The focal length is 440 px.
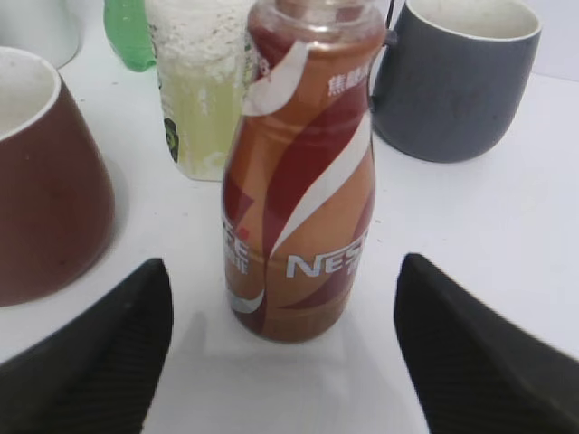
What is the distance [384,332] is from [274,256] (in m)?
0.08

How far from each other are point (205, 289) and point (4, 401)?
14.3cm

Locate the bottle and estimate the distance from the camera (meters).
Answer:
(298,200), 0.135 meters

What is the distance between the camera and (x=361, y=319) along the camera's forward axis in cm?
20.0

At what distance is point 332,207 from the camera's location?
0.454ft

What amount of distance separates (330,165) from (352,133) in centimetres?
1.1

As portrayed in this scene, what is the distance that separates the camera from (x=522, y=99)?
34.7cm

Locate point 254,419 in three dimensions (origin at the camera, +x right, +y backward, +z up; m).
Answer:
(-0.014, -0.167, -0.082)

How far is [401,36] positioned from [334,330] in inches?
6.62

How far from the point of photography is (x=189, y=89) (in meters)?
0.22

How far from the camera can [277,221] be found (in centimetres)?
14.0

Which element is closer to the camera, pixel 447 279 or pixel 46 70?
pixel 447 279

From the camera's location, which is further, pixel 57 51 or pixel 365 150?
pixel 57 51

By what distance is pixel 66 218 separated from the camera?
0.594ft

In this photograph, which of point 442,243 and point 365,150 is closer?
point 365,150

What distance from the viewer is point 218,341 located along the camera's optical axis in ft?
0.62

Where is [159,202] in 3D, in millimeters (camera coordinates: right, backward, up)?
(-72, -245, -1)

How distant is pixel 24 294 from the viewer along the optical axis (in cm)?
18.5
